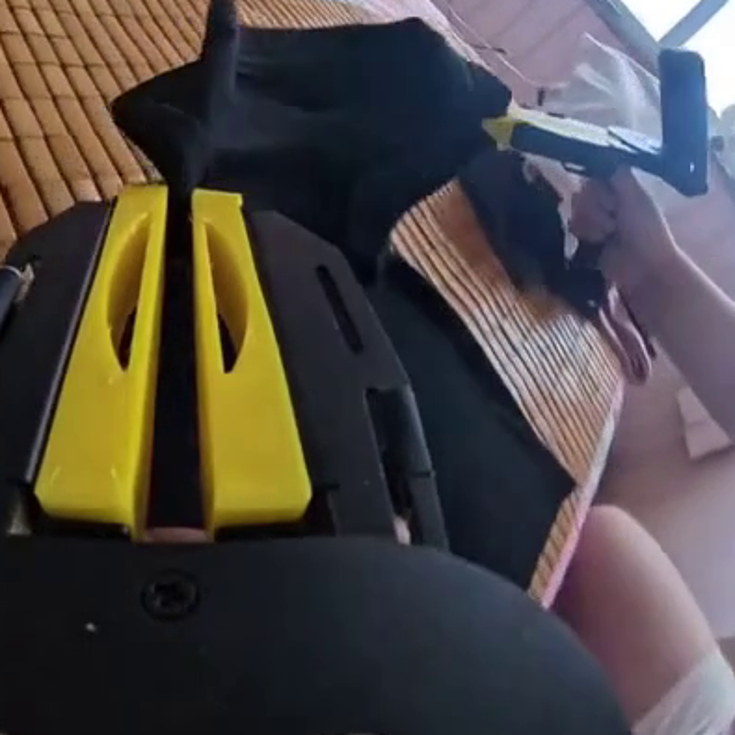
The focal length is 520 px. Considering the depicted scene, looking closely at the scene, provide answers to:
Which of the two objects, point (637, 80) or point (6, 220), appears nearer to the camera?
point (6, 220)

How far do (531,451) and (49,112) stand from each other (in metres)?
0.653

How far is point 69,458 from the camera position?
65mm

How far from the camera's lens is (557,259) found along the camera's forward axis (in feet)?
2.922

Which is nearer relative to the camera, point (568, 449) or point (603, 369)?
point (568, 449)

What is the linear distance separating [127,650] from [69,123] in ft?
1.444

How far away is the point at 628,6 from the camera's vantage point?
1.896 m

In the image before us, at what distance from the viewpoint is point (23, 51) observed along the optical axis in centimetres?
33.3

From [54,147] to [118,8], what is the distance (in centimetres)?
25.9

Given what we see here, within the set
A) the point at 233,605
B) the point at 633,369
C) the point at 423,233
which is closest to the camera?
the point at 233,605

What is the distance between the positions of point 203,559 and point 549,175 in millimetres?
843

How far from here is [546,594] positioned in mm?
602

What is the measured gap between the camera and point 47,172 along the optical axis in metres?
0.322

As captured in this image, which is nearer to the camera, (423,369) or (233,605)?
(233,605)

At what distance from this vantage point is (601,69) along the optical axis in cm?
83.0

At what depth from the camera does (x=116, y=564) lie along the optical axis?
0.054 m

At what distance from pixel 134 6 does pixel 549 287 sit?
824 mm

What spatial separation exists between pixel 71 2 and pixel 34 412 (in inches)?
22.52

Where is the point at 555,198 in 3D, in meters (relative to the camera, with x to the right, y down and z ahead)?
(0.322, -0.253, 0.838)

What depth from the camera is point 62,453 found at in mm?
65

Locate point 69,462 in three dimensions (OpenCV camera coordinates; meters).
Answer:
(-0.038, 0.015, 0.064)

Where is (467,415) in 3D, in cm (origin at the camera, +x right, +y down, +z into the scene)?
(11.1, 5.6, 60.4)

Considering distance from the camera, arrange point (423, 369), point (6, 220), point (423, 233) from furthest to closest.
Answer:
point (423, 233) → point (423, 369) → point (6, 220)
